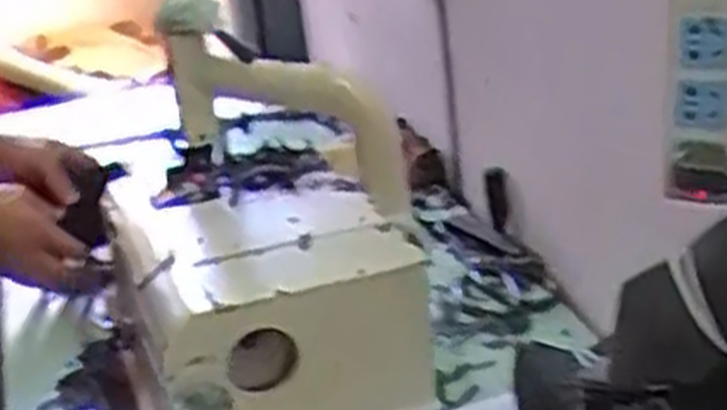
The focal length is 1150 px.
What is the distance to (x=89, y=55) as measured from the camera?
2283mm

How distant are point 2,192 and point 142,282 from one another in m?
0.226

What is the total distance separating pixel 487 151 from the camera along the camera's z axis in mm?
1086

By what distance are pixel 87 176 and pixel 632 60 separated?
543mm

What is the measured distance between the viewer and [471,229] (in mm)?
1142

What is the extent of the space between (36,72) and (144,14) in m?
0.307

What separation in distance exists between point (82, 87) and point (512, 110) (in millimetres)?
1453

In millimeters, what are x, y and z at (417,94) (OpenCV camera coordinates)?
(55, -111, 1165)

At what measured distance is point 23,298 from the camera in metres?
1.105

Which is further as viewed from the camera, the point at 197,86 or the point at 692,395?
the point at 197,86

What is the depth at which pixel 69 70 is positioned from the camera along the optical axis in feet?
7.483

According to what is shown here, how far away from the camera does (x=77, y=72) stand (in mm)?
2277

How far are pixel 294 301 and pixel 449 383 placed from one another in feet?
0.530

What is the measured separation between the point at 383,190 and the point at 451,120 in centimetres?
21.2

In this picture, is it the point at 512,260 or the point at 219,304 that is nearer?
the point at 219,304

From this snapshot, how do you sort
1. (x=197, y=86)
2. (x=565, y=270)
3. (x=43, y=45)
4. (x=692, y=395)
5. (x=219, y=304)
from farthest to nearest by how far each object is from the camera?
1. (x=43, y=45)
2. (x=565, y=270)
3. (x=197, y=86)
4. (x=219, y=304)
5. (x=692, y=395)

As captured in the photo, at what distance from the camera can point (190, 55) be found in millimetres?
925

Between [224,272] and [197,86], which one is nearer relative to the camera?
[224,272]

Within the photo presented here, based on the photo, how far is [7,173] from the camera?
3.530 ft

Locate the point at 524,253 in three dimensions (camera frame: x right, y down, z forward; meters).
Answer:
(0.151, 0.045, 1.072)

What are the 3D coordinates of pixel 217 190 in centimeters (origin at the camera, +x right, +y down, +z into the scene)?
(-12.3, -1.2, 97.3)

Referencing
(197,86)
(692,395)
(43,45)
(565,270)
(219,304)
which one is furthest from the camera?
(43,45)

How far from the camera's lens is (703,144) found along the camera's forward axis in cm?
66.4
